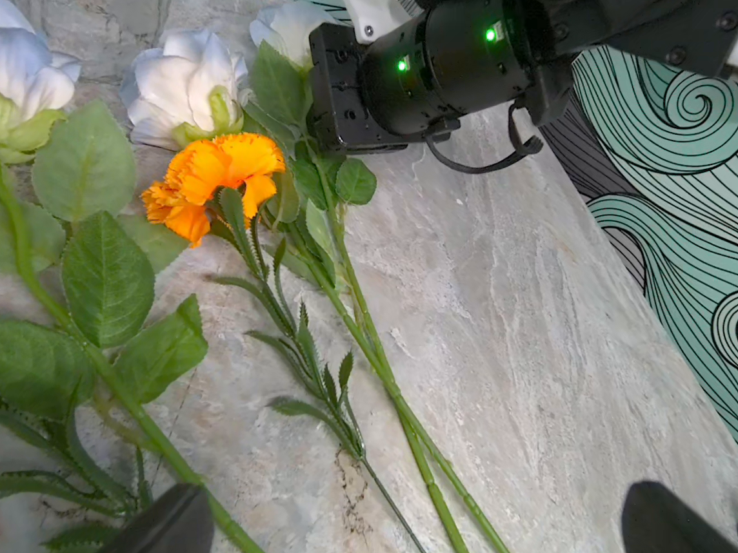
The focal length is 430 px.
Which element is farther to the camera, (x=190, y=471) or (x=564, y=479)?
(x=564, y=479)

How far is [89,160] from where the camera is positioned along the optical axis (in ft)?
0.767

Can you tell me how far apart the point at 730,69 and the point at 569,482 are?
28.8cm

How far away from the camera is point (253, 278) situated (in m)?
0.280

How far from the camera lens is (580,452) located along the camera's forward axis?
0.352 m

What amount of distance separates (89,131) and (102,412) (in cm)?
13.1

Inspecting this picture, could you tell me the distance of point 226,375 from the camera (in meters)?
0.242

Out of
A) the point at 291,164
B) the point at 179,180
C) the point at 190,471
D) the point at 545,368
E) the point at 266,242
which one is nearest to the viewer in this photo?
the point at 190,471

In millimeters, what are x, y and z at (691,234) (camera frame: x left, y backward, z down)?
(-487, -603, -59)

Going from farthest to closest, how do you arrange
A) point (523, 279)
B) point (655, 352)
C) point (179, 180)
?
point (655, 352) → point (523, 279) → point (179, 180)

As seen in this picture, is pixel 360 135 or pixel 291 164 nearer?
pixel 360 135

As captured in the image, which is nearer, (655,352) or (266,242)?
(266,242)

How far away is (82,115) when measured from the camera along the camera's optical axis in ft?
0.771

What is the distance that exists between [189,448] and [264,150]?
0.480 feet

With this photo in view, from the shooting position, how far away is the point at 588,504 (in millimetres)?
326

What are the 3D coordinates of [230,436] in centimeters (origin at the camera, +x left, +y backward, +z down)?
(6.7, -22.7, 7.3)

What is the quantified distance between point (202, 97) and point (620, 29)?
22.4cm

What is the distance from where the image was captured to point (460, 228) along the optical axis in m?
0.431

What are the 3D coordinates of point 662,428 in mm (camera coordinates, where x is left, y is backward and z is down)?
(-313, -436, 152)

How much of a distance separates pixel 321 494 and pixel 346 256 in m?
0.151

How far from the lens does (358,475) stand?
0.815 ft

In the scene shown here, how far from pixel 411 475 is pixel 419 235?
195mm

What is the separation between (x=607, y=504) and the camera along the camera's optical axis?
1.100 feet
